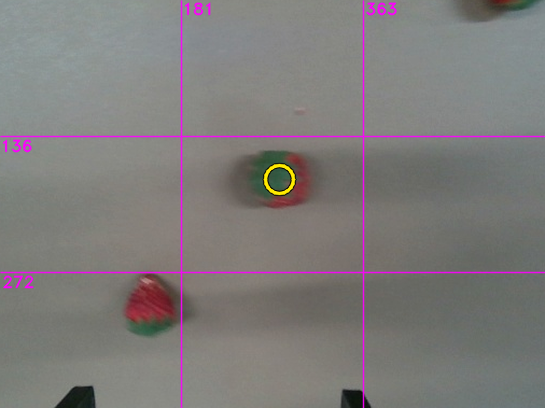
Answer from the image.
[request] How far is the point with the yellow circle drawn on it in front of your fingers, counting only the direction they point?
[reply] The point with the yellow circle drawn on it: 0.062m.
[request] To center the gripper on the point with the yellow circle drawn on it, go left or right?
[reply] Should be right.
